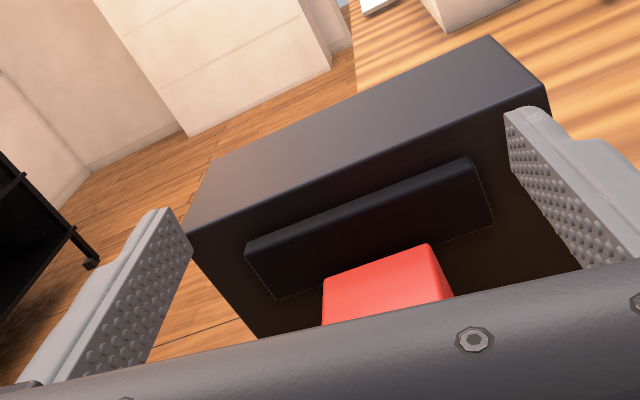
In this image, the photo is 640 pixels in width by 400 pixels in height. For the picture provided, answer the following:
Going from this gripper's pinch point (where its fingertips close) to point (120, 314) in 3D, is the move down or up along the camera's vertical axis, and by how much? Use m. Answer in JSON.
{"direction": "down", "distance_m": 0.033}

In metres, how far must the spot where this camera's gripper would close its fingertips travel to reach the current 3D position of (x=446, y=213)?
0.053

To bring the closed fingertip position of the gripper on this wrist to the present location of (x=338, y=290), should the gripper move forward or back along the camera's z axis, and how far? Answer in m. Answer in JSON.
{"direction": "forward", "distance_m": 0.024}

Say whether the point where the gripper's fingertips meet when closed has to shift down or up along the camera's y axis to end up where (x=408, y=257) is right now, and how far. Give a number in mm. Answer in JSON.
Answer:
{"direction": "down", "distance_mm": 25}

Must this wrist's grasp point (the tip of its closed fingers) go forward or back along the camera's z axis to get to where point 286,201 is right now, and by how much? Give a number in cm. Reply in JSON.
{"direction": "forward", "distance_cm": 3.9}

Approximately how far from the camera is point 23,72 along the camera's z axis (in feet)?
12.863

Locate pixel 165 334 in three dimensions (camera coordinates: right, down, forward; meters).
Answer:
(-0.568, 0.494, 1.738)

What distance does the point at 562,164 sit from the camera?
0.357ft

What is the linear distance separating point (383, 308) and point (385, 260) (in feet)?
0.079

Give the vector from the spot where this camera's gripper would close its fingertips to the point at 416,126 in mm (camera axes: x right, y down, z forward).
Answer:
(33, -24, 28)

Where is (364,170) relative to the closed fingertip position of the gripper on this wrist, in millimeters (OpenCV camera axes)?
(13, -8, 30)

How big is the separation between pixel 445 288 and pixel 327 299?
4.4 centimetres

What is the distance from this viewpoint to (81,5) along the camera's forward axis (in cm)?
361.9

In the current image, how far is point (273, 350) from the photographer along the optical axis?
0.068 m

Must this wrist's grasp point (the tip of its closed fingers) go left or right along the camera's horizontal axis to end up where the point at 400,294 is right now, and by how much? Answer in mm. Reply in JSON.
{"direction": "right", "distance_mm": 23}

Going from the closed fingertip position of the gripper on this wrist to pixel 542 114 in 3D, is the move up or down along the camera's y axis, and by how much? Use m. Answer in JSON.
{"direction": "up", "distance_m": 0.020}

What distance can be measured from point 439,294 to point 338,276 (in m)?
0.045

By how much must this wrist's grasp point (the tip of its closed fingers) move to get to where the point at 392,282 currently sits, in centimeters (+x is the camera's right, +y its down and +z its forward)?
(2.1, 3.4, 1.4)

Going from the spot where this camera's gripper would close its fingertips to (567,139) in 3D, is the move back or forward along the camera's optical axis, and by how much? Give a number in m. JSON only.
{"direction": "back", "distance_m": 0.039}

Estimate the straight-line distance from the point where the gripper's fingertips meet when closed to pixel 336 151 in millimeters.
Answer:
47
